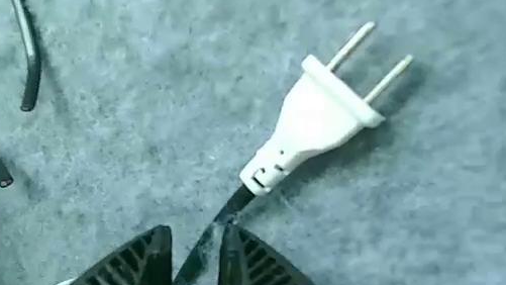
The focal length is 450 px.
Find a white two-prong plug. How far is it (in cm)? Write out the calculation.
Pixel: (316, 118)
Opposite edges: (301, 77), (342, 144)
Apparent size = √((342 - 301)² + (144 - 77)²) = 79 px
Physical size ≈ 2.0 cm
Distance from the camera = focal length × physical size / apparent size = 450 × 2.0 / 79 = 11.4 cm
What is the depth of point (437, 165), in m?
0.113
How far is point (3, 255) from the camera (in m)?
0.192
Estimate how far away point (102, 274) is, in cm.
10.6
